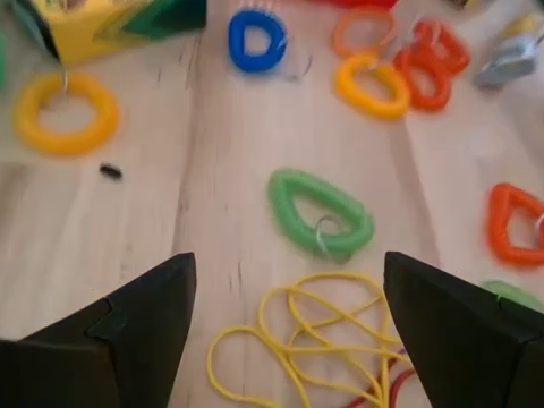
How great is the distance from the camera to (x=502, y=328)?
0.06 metres

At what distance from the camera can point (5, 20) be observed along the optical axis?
8.26 inches

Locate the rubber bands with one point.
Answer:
(307,339)

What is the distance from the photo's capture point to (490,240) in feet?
0.69

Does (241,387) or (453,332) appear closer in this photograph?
(453,332)

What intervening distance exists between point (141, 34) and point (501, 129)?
0.825ft

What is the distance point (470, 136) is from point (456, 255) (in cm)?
9.8

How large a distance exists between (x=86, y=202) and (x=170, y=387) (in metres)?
0.11

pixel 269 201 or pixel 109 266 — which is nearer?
pixel 109 266

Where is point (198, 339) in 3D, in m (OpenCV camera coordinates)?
(-0.030, 0.056, 0.149)

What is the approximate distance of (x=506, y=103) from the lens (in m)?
0.28

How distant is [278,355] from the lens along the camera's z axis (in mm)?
153

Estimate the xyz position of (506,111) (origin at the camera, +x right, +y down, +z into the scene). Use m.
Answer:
(0.174, -0.069, 0.278)

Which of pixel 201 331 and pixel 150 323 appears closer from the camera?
pixel 150 323

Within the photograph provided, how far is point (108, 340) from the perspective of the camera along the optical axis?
0.191 feet

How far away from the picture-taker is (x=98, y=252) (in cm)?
15.7

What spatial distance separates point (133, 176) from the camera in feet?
0.59

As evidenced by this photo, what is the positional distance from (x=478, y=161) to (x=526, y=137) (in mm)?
57
